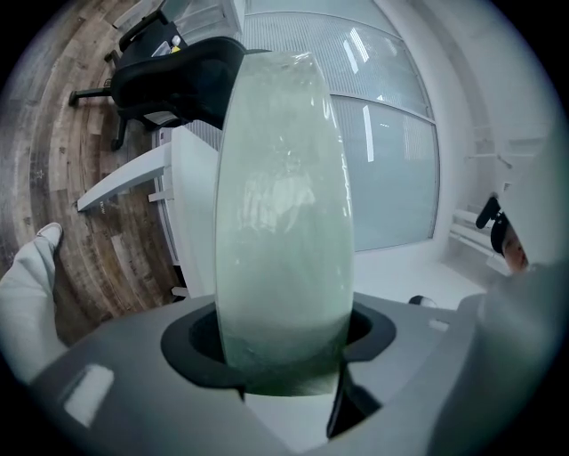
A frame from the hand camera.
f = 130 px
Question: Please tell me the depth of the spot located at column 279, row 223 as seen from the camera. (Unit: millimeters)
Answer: Around 69 millimetres.

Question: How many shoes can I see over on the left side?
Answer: There is one shoe visible on the left.

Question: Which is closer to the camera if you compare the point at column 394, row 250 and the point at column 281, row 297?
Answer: It's the point at column 281, row 297.

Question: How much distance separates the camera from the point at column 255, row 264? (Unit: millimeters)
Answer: Roughly 67 millimetres from the viewpoint.

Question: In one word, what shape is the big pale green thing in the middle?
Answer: Oblong

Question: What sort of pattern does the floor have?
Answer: The floor has a wood-grain plank pattern in mixed brown and greyish tones.

